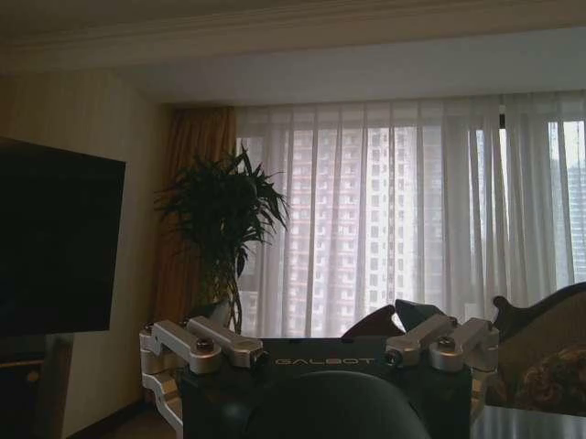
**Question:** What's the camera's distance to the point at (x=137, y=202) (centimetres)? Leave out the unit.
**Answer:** 250.0

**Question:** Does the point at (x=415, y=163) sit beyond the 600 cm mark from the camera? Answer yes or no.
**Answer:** No

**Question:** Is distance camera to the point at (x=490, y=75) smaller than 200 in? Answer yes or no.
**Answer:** Yes

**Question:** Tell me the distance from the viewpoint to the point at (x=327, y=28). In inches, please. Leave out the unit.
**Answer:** 74.8

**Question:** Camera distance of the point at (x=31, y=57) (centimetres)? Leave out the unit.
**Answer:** 224.7

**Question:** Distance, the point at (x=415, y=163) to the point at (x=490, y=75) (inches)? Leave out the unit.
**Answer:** 27.8

